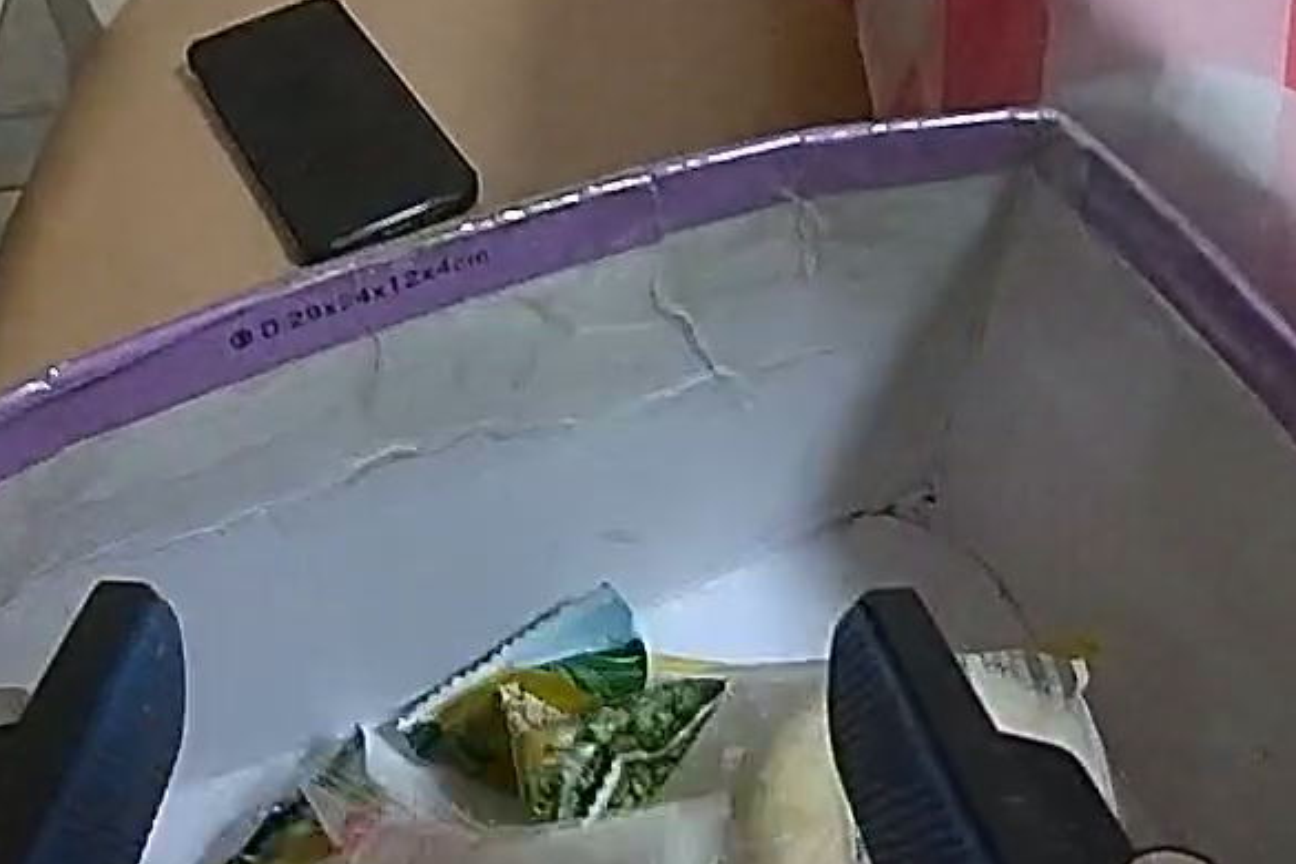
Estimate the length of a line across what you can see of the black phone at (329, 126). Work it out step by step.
Real span ~ 7.9 cm
Edge pixels: (248, 175), (404, 82)
Span in pixels = sqrt((404 - 248)**2 + (175 - 82)**2) = 182 px
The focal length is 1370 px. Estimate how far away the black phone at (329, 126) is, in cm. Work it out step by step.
Depth = focal length * real span / span in pixels = 1370 * 7.9 / 182 = 59.5 cm
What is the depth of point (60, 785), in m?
0.087
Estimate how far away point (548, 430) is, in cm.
23.2
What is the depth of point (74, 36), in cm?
74.1
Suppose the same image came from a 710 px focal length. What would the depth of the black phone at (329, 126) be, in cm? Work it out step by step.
Depth = focal length * real span / span in pixels = 710 * 7.9 / 182 = 30.8 cm
